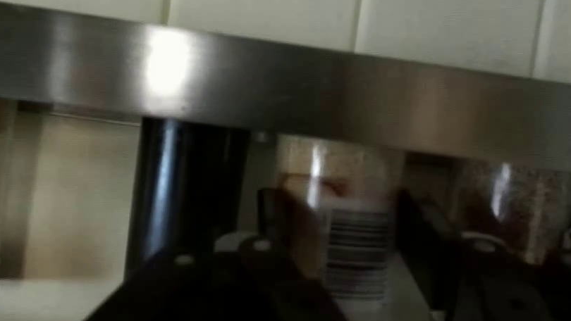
1. How do the point at (425, 89) and the point at (51, 155) compare, which is closer to the camera? Reply in plain English.
Looks like the point at (425, 89).
2. Can you tell how far the point at (321, 24) is from the camera? Roughly is fine. Reply in plain English.
It's about 232 mm away.
3. Say the depth of the point at (442, 105). Roughly is fine. Reply in plain English.
Close to 149 mm.
